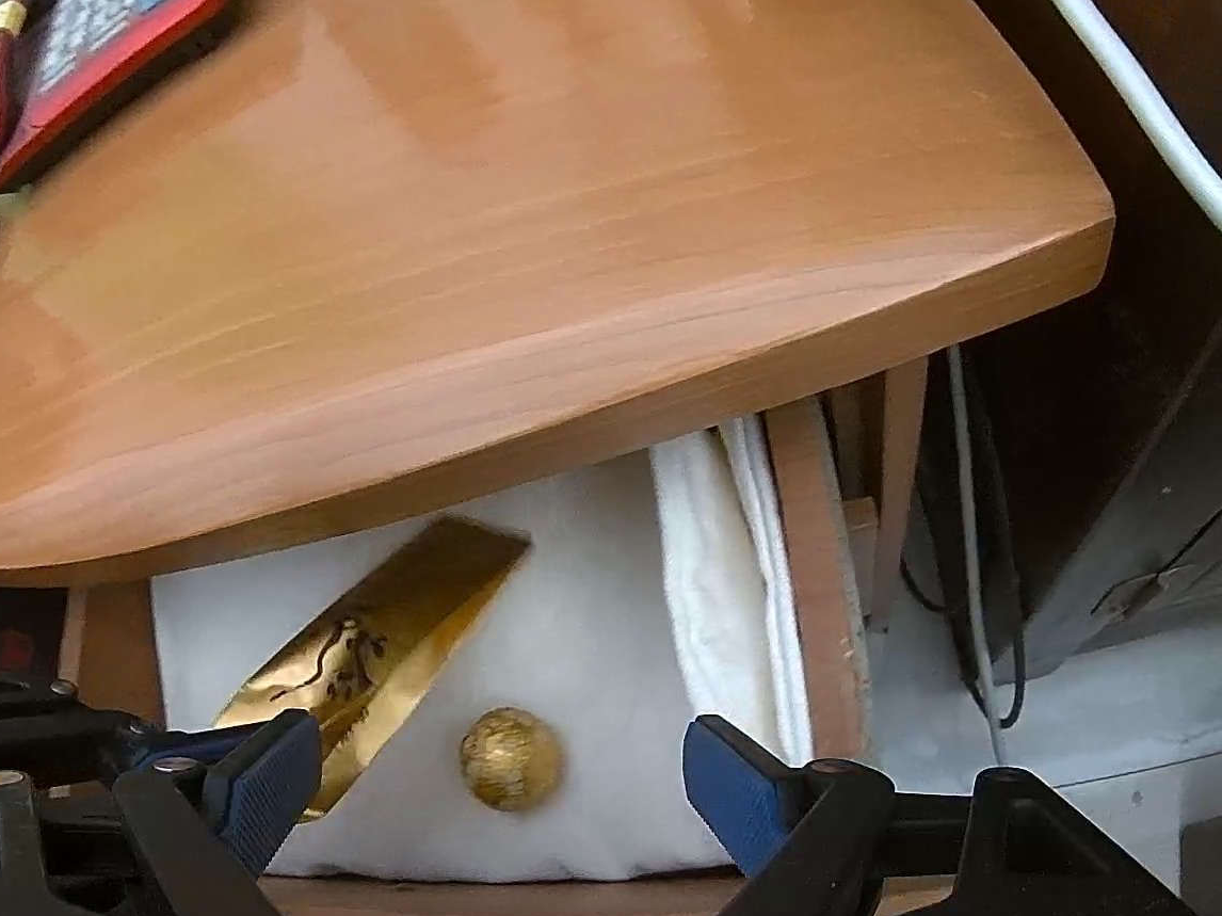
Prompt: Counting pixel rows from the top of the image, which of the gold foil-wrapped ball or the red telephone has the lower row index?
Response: the red telephone

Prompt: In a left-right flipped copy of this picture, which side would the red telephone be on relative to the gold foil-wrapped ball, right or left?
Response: right

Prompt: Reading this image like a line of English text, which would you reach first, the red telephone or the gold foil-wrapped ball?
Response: the red telephone

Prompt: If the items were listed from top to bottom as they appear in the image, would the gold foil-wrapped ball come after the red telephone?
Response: yes

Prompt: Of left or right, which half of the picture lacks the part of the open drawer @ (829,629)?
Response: left

